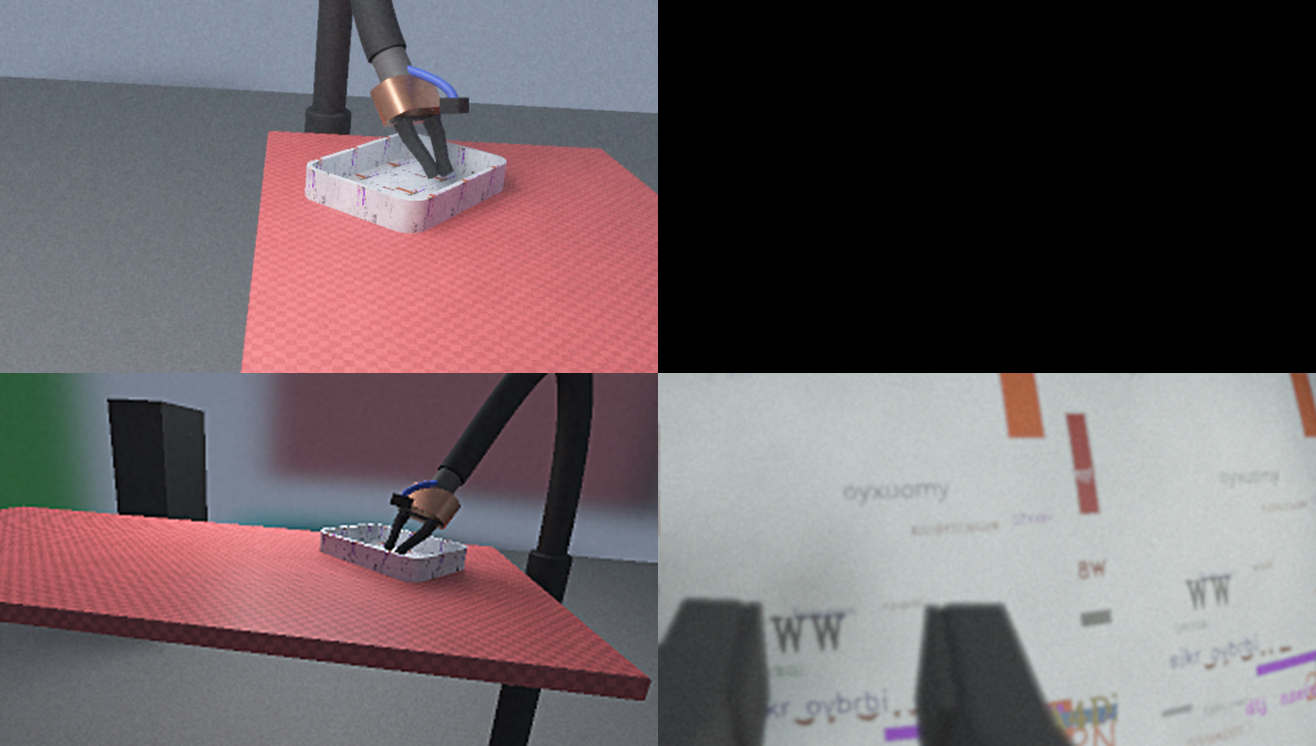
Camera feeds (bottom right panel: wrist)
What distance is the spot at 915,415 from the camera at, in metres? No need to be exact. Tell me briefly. The spot at 915,415 sits 0.12 metres from the camera.
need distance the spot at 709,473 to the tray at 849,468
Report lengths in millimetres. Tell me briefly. The straight-line distance between the spot at 709,473 and the tray at 849,468 is 26 millimetres.
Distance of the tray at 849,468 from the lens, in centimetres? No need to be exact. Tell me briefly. From where the picture was taken, the tray at 849,468 is about 12 centimetres away.
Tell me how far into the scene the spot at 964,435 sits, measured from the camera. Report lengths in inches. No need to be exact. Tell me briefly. The camera sees the spot at 964,435 at a depth of 5 inches.
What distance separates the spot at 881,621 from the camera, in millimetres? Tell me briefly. The distance between the lens and the spot at 881,621 is 115 millimetres.
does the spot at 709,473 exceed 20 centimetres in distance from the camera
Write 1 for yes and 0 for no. 0
